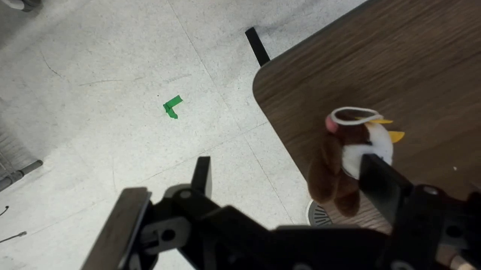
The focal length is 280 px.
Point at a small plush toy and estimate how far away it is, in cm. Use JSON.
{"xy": [356, 137], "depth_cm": 16.6}
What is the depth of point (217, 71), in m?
0.893
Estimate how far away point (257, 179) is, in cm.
101.7
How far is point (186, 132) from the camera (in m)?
0.983
